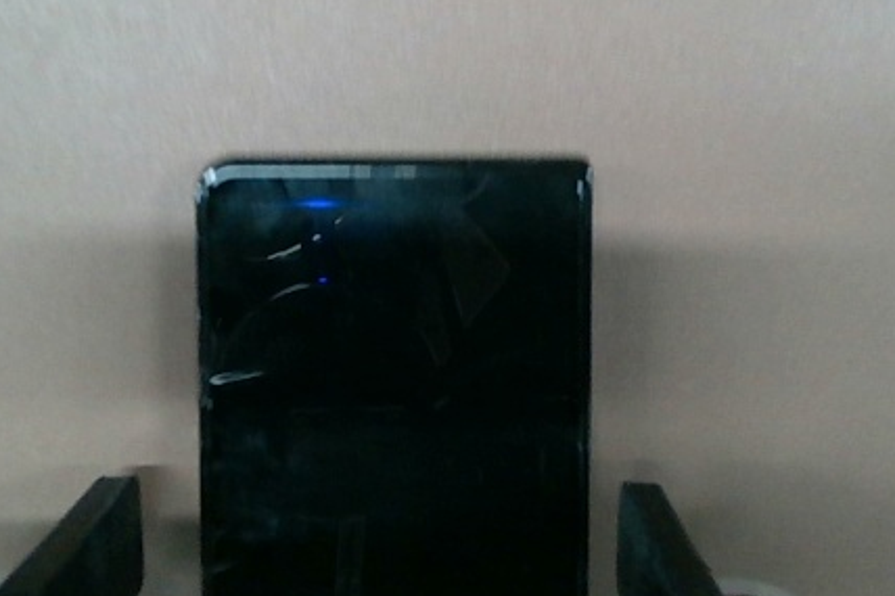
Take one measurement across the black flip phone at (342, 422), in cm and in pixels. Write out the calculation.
Actual size: about 6.8 cm
Endpoints: (201, 422), (588, 422)
Apparent size = 588 - 201 = 387 px
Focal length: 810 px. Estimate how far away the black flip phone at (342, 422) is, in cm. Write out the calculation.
Depth = focal length * actual size / apparent size = 810 * 6.8 / 387 = 14.2 cm
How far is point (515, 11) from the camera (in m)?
0.153
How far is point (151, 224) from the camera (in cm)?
14.8
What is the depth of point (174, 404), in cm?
15.0
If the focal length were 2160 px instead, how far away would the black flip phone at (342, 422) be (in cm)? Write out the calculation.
Depth = focal length * actual size / apparent size = 2160 * 6.8 / 387 = 38.0 cm
